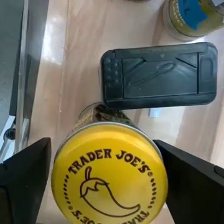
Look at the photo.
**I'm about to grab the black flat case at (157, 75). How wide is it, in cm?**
3.0 cm

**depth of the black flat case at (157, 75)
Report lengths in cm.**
10.0 cm

